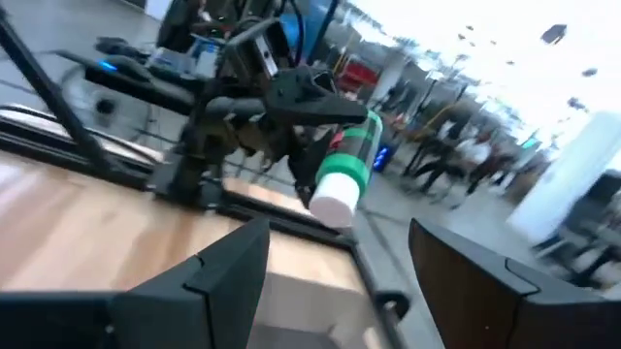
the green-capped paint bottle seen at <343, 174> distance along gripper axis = 88 mm
